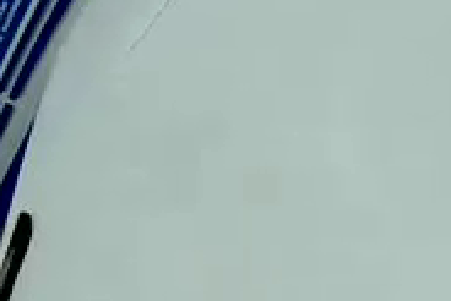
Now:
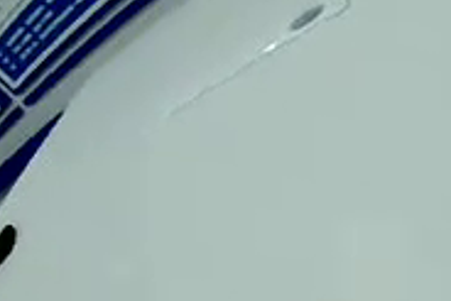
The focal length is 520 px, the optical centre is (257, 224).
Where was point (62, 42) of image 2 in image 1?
[26, 26]
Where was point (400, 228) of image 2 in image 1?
[423, 49]
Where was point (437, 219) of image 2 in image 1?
out of view
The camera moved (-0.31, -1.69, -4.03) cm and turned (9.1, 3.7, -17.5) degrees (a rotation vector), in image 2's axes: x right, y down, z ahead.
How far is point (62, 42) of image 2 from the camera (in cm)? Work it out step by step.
Match in image 1: (26, 26)
Lens distortion: too large to triangulate
Depth by eye ≈ 233.3 cm
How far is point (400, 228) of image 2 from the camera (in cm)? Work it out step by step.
Match in image 1: (423, 49)
Lens distortion: too large to triangulate
Depth by eye ≈ 21.5 cm
